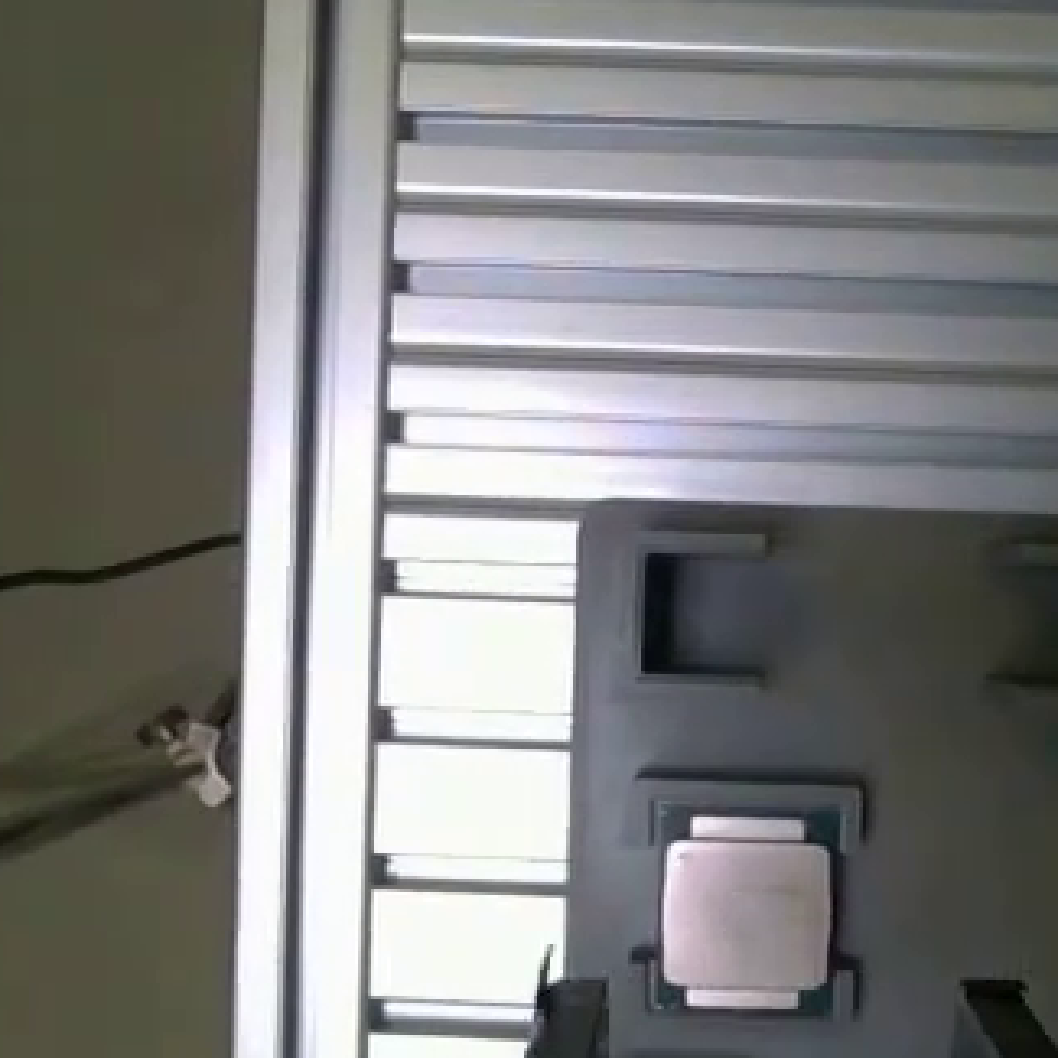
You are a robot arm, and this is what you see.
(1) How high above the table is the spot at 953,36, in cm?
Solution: 0.0
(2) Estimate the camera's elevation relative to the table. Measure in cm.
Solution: 34.3
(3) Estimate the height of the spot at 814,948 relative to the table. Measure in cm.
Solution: 1.8
